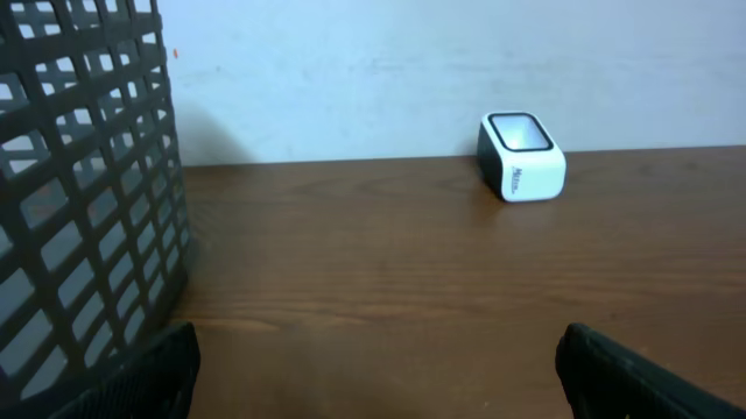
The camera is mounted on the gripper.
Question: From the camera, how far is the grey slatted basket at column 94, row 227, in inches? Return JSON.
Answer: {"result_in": 8.0}

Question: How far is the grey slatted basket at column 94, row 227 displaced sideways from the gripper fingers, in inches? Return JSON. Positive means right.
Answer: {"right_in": -6.0}

